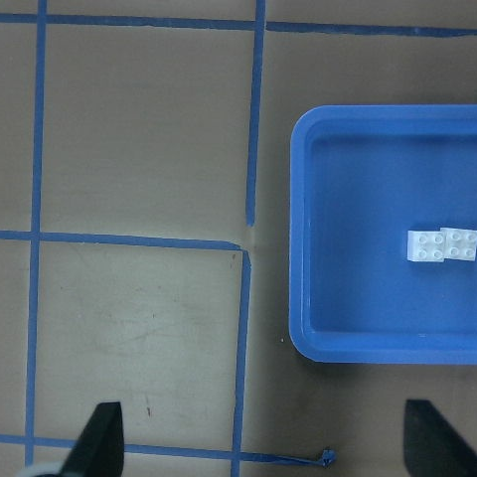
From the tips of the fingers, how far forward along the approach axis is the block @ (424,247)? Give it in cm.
32.7 centimetres.
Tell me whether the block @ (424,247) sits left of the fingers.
No.
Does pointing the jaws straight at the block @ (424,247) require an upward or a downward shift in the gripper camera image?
Up.
